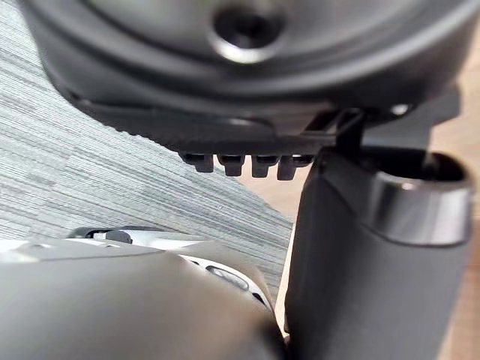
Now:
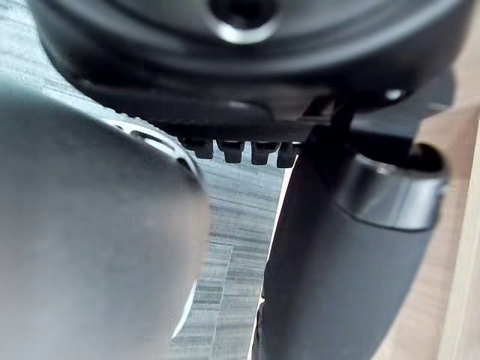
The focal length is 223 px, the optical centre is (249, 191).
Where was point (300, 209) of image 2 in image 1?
on the gripper
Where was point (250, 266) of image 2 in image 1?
hidden
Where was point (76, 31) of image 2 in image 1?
on the gripper
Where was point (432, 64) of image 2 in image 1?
on the gripper
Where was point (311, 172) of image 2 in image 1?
on the gripper
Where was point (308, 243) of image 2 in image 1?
on the gripper
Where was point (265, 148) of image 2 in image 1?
on the gripper
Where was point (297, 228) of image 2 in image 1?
on the gripper
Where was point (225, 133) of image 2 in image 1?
on the gripper
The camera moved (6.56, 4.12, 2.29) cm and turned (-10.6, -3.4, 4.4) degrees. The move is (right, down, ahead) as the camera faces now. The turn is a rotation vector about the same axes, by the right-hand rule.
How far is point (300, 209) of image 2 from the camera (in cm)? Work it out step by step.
In image 1: it moves with the camera, so can't triangulate
Estimated depth ~ 5.4 cm
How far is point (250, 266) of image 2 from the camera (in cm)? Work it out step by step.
In image 1: hidden, so can't triangulate
Estimated depth ~ 66.7 cm
